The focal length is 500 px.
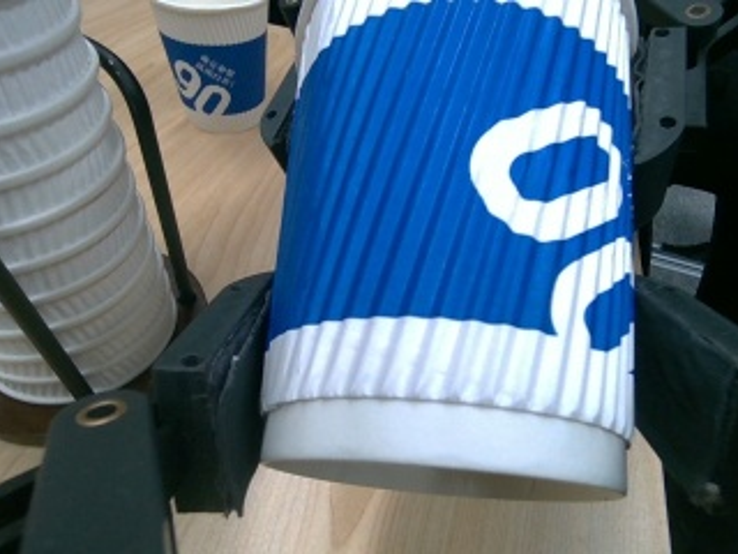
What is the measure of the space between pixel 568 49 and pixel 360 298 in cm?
4.6

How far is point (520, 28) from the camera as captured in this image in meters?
0.069

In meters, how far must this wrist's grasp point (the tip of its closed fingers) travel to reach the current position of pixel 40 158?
0.118

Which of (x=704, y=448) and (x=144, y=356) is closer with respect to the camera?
(x=704, y=448)

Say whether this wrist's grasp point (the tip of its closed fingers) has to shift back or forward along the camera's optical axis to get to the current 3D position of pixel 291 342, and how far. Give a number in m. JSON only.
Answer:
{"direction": "back", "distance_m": 0.043}

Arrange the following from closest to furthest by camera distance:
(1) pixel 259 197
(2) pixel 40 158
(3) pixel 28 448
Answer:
(2) pixel 40 158, (3) pixel 28 448, (1) pixel 259 197

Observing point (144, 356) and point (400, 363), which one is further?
point (144, 356)

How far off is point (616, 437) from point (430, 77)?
5.5cm

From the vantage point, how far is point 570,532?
195 millimetres

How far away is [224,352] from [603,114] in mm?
64

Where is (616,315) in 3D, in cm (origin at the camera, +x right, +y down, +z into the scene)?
(3.4, 0.5, 6.7)

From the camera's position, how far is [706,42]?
0.377 ft

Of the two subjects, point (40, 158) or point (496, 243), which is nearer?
point (496, 243)

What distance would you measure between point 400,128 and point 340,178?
11mm

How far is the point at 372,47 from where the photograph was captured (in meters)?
0.072

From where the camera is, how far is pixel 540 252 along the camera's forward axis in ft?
0.208

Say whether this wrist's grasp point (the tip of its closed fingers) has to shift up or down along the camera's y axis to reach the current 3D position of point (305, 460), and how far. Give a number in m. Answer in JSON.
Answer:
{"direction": "down", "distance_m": 0.016}

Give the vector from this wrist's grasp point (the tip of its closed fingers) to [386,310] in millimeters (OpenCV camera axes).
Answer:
(-13, -3, -50)

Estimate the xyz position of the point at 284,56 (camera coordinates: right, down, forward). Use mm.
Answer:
(-79, -208, 475)

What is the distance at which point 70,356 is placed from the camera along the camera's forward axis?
7.40 inches

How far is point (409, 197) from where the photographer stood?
0.065m

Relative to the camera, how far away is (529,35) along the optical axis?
0.069m

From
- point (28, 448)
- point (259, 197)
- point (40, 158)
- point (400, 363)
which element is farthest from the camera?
point (259, 197)

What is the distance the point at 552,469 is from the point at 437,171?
0.040m

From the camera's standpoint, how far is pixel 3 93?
0.422ft

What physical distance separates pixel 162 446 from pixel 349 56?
0.197ft

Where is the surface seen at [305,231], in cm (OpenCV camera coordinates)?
(-0.9, -0.6, 7.2)
